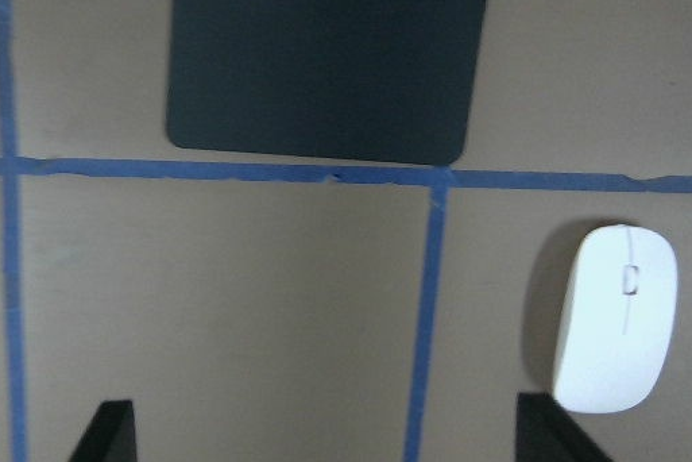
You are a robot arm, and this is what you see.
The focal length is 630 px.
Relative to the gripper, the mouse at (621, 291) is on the right.
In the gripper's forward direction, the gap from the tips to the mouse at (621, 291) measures 0.172 m.
